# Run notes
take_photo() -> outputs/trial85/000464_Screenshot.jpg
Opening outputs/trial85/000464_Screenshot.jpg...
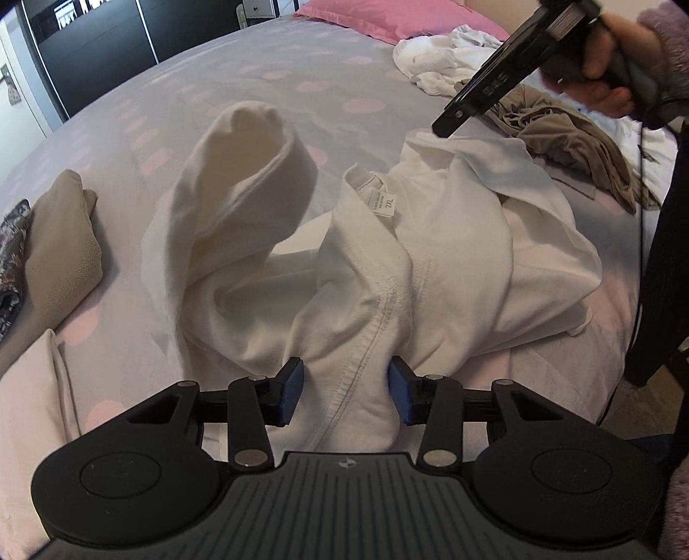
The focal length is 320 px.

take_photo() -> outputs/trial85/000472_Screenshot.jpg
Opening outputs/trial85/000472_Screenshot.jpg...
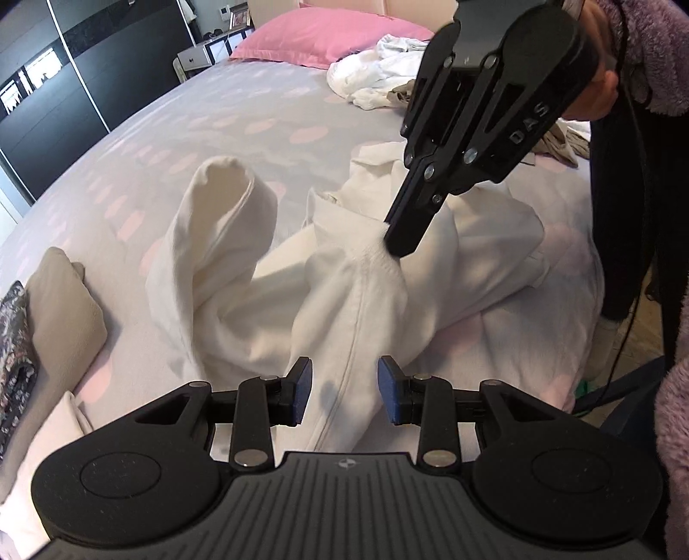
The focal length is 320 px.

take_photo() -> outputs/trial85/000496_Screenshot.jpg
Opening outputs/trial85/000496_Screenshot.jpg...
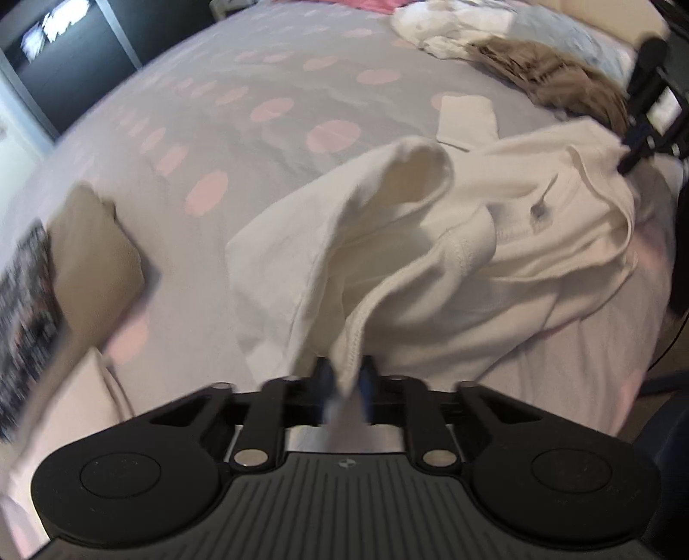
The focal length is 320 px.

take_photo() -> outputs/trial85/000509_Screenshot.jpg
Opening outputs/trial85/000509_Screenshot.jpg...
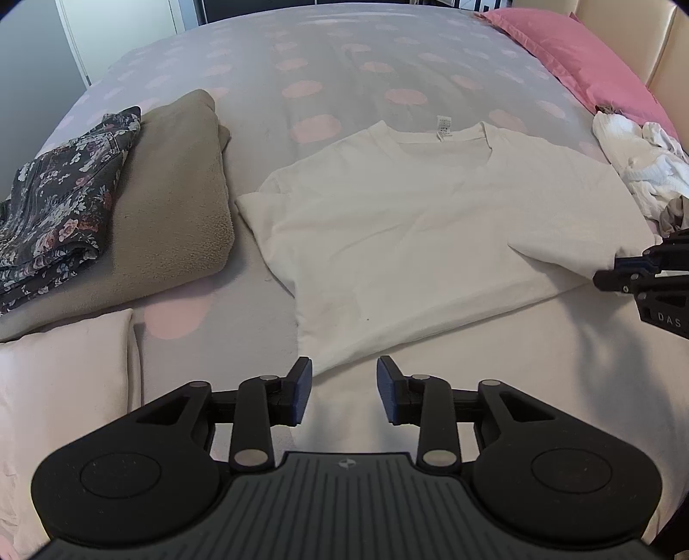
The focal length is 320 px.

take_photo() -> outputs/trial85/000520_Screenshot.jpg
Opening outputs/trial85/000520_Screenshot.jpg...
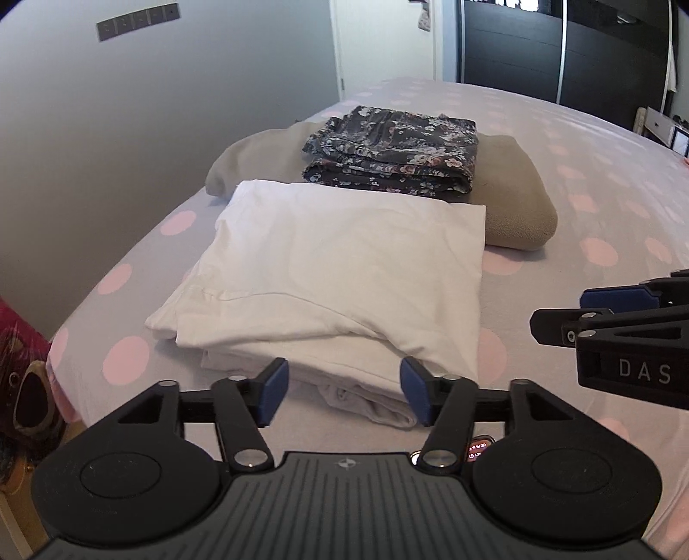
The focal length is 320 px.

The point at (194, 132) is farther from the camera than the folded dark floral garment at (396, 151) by 894 mm.
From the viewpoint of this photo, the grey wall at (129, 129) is 968 mm away.
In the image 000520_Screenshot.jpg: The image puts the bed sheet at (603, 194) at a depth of 504 mm.
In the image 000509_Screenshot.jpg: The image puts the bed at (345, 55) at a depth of 580 mm.
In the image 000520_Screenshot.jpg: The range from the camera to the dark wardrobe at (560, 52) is 1421 mm.
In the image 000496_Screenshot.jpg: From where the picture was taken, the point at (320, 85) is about 456 mm away.
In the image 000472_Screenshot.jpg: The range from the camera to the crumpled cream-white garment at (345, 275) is 176 mm.
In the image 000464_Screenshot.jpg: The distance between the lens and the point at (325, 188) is 355 mm.
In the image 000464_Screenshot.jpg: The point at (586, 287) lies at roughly 188 mm from the camera.
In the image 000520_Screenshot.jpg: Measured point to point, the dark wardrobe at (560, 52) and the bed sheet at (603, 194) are 1981 mm apart.
